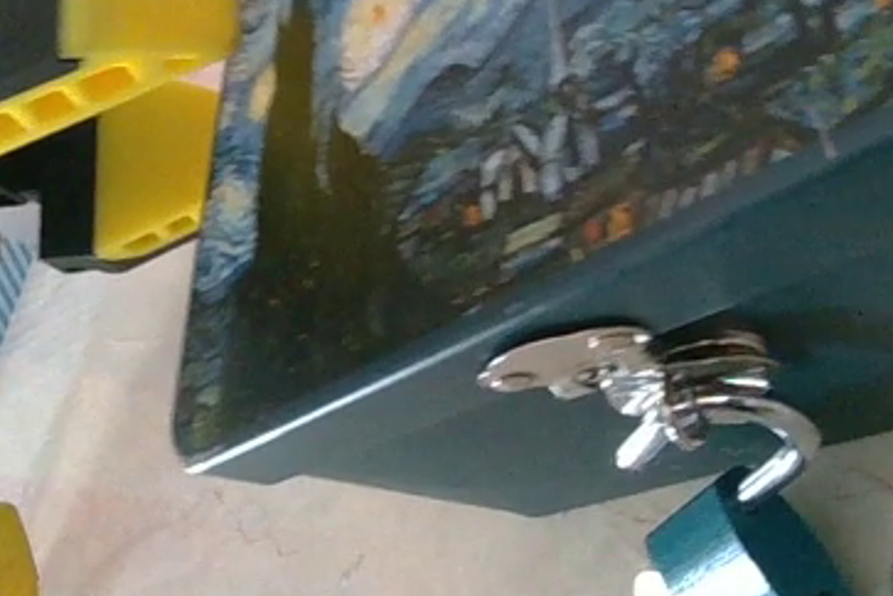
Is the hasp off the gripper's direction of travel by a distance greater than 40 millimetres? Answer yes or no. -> No.
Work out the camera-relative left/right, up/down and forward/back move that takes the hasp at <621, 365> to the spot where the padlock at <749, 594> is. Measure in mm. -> 22 to the right, 36 down, 23 forward
